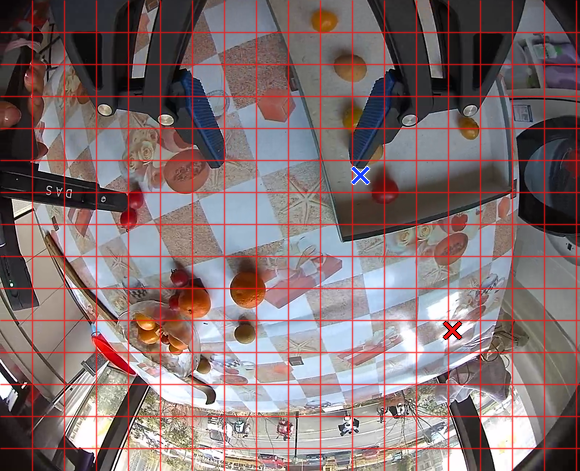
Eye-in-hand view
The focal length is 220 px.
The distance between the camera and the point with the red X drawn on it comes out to 26.0 centimetres.
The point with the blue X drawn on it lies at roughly 18.7 centimetres from the camera.
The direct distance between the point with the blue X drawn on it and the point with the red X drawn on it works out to 30.8 centimetres.
